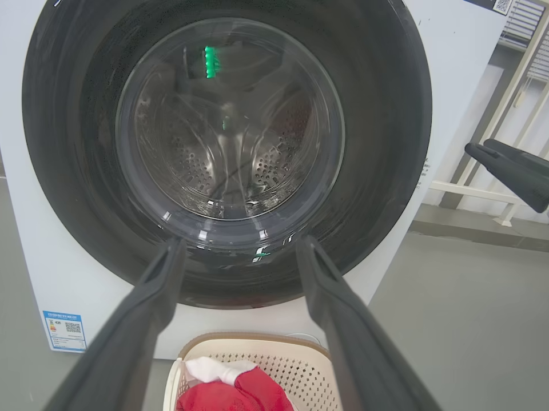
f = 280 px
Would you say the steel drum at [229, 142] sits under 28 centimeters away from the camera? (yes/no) No
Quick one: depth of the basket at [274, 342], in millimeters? 513 millimeters
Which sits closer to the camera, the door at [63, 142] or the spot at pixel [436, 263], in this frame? The door at [63, 142]
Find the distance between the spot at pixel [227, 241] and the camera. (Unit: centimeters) 45 centimeters
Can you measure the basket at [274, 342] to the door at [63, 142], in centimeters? 46 centimeters
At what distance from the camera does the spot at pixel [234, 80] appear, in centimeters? 35 centimeters
